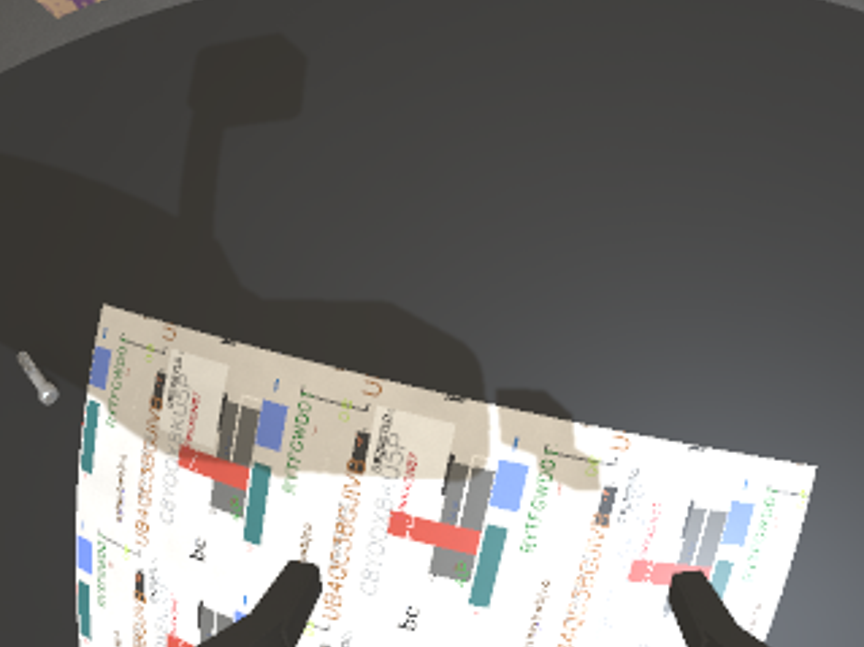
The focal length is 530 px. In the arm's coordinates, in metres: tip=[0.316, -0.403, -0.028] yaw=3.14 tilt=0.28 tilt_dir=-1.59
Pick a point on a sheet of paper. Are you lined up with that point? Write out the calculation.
Sheet of paper: at (440, 596)
Where the gripper would land: (495, 540)
Error right in the image ≈ -0.019 m
Error up in the image ≈ -0.023 m
Image right, in the arm's axes = (cos(yaw), sin(yaw)) = (cos(3.14), sin(3.14)) = (-1.000, 0.002)
Image up, in the arm's axes = (-sin(yaw), cos(yaw)) = (-0.002, -1.000)
Move = error right × image right + error up × image up = -0.019 × (-1.000, 0.002) + (-0.023) × (-0.002, -1.000) = (0.019, 0.023) m
Goal = tip + move = (0.316, -0.403) + (0.019, 0.023) = (0.335, -0.380) m
Distance to move = √(0.019² + 0.023²) = 0.030 m
Lined up (within 0.02 m)? 0.030 ≥ 0.02, so no
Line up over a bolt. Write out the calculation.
Bolt: at (44, 385)
Where the gripper would land: (495, 540)
Error right in the image ≈ -0.197 m
Error up in the image ≈ 0.044 m
Image right, in the arm's axes = (cos(yaw), sin(yaw)) = (cos(3.14), sin(3.14)) = (-1.000, 0.002)
Image up, in the arm's axes = (-sin(yaw), cos(yaw)) = (-0.002, -1.000)
Move = error right × image right + error up × image up = -0.197 × (-1.000, 0.002) + 0.044 × (-0.002, -1.000) = (0.197, -0.044) m
Goal = tip + move = (0.316, -0.403) + (0.197, -0.044) = (0.513, -0.447) m
Distance to move = √(0.197² + (-0.044)²) = 0.202 m
Lined up before the move (within 0.02 m)? 0.202 ≥ 0.02, so no
